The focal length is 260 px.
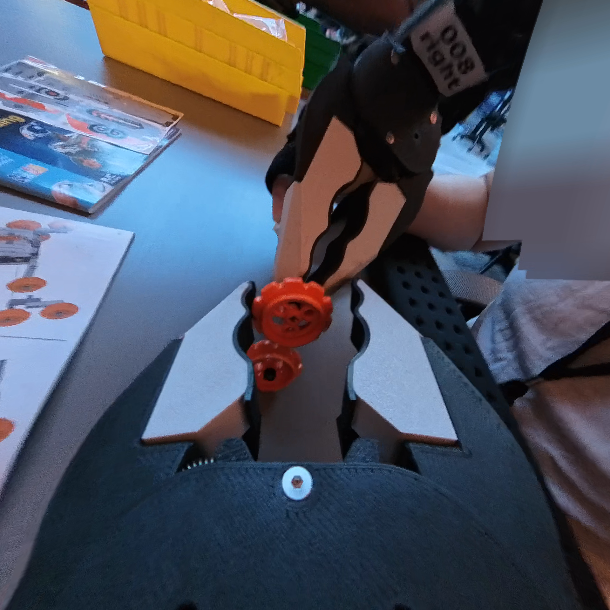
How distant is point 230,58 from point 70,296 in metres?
0.399

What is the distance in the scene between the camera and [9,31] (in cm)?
31.8

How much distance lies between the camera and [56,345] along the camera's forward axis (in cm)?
14.0

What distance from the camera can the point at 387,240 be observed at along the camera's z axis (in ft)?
0.505

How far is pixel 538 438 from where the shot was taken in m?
0.227

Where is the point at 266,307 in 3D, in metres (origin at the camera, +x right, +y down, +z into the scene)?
(-0.017, 0.001, 0.113)

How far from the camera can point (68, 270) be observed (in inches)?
6.66

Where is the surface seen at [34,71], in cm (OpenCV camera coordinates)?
(-30.1, -25.9, 28.5)

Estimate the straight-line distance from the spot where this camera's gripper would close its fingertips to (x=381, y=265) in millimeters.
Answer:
140

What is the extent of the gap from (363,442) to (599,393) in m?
0.263

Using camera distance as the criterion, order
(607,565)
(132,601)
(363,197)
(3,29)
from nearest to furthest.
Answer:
(132,601), (363,197), (607,565), (3,29)

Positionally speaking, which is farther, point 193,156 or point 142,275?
point 193,156

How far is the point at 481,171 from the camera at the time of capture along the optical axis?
11.817ft

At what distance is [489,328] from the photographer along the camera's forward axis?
29.9 centimetres

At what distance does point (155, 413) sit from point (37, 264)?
0.173 meters

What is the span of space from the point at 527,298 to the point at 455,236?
0.114 metres

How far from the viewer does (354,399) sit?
0.231 feet

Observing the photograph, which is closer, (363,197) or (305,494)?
(305,494)

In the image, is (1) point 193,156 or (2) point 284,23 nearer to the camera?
(1) point 193,156

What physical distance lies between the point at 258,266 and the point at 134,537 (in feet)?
0.665

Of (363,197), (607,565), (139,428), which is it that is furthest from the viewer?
(607,565)

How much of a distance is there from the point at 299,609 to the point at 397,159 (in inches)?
6.99

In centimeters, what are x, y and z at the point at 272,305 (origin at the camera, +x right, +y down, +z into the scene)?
(-1.4, 0.0, 11.1)

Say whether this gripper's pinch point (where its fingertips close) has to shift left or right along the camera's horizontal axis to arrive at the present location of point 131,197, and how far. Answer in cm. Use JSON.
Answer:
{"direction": "left", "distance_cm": 15.5}

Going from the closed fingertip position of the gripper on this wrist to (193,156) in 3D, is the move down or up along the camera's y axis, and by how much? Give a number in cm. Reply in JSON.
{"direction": "up", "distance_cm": 15.9}

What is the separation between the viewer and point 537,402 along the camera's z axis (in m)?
0.231

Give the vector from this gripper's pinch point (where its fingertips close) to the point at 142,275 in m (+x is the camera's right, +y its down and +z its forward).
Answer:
(-0.118, -0.007, 0.034)
